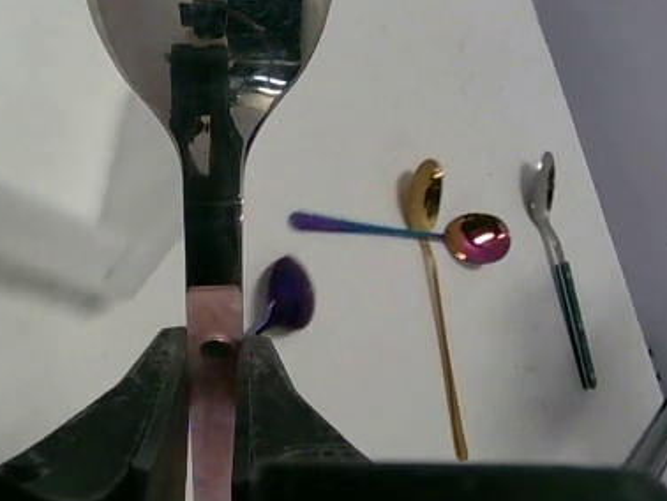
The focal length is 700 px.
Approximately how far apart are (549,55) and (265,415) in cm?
70.8

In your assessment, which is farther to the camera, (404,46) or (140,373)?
(404,46)

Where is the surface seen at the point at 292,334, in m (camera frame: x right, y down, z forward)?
(-0.024, 0.048, 0.395)

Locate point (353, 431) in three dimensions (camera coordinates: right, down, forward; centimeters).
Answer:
(1.2, 10.9, 41.8)

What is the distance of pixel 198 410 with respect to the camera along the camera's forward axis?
134mm

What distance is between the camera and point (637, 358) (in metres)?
0.74

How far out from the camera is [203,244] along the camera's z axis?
0.434 feet

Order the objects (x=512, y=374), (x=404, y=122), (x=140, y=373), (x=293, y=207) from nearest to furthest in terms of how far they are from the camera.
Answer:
1. (x=140, y=373)
2. (x=293, y=207)
3. (x=404, y=122)
4. (x=512, y=374)

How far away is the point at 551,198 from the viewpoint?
63.3 centimetres

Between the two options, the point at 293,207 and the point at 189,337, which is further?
the point at 293,207

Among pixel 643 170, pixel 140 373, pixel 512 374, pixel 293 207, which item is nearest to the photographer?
pixel 140 373

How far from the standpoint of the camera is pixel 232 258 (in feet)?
0.44

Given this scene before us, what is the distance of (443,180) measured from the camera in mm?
541

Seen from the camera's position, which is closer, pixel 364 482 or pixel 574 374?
pixel 364 482

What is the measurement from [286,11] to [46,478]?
9.7cm

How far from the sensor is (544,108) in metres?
0.69

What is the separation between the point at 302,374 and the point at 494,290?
0.740 ft

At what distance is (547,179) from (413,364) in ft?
0.80

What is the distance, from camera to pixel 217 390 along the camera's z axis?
0.13 metres

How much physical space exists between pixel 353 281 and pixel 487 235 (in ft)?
0.44

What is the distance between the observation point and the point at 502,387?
1.788ft

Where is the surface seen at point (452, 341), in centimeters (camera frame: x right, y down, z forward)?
(8.4, 6.5, 50.9)

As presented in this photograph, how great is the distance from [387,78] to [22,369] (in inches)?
13.32
